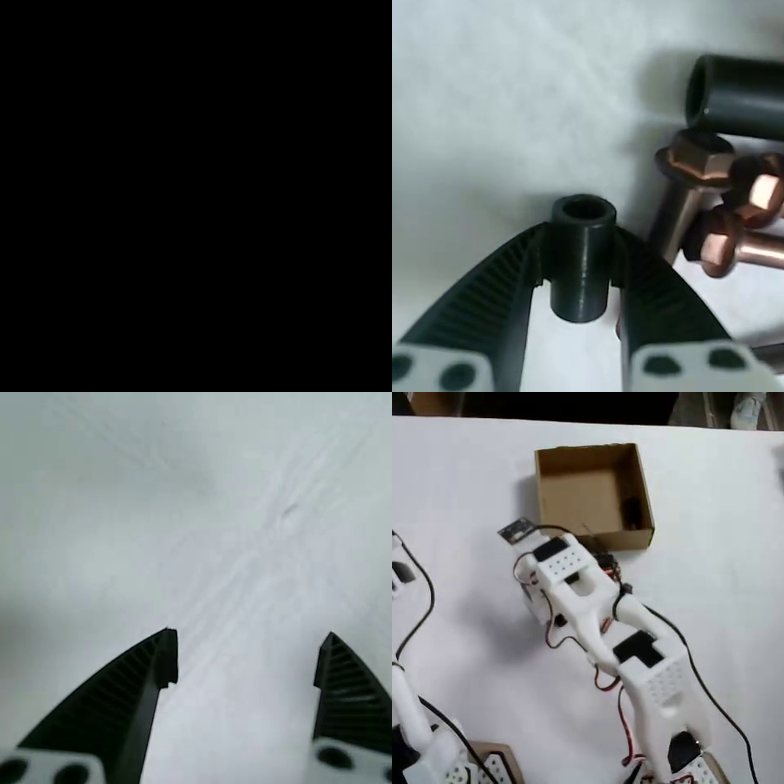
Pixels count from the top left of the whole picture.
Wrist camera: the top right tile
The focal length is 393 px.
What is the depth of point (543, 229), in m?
0.13
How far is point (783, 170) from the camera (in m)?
0.11
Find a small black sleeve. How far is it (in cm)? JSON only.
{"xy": [583, 271], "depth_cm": 12.1}
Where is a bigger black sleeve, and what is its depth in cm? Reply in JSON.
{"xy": [776, 100], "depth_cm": 9.8}
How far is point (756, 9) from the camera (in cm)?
10.3
